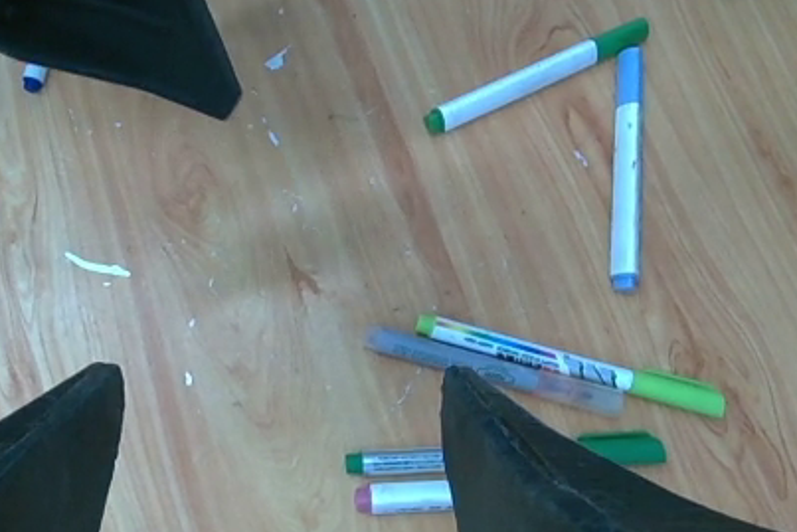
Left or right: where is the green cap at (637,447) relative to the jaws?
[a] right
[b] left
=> a
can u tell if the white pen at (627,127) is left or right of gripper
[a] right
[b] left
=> a
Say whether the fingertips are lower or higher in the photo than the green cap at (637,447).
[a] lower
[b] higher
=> b
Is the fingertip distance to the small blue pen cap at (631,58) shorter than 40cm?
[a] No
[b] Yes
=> b
